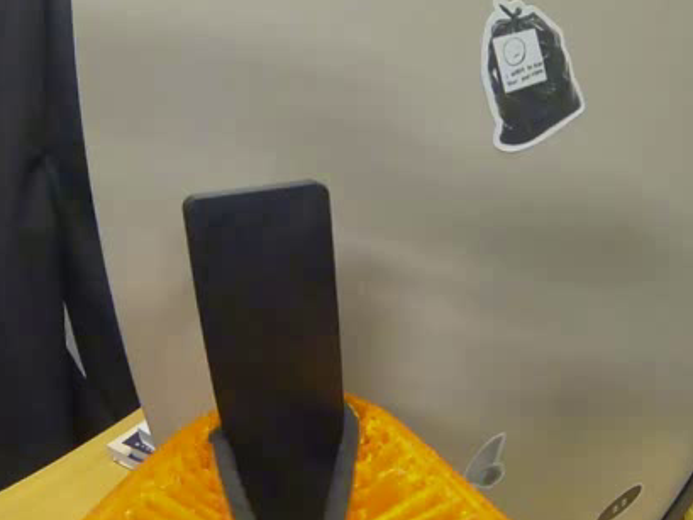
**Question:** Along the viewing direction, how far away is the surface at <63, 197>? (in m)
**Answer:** 0.996 m

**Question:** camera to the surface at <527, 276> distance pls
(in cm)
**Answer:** 15.4 cm

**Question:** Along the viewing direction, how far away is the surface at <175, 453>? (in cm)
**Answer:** 11.8 cm

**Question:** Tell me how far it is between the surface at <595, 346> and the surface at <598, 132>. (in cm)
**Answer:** 7.6 cm

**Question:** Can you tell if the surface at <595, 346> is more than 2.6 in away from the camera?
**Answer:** yes

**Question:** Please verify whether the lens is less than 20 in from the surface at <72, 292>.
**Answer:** no

